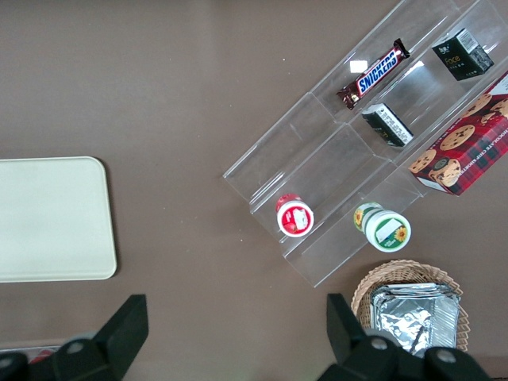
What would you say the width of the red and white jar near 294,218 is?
63mm.
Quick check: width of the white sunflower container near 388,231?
47mm.
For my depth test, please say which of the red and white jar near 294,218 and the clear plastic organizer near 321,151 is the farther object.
The clear plastic organizer.
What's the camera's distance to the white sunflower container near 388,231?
381mm.
